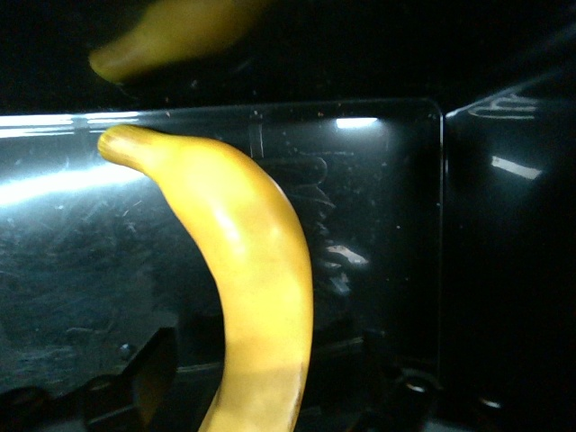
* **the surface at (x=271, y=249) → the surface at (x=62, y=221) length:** 9.9 cm.
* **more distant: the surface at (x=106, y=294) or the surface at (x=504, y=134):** The surface at (x=106, y=294).
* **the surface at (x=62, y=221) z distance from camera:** 15.2 cm.
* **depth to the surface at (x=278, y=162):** 15.2 cm.
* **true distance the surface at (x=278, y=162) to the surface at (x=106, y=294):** 9.8 cm.
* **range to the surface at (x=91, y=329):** 15.9 cm.
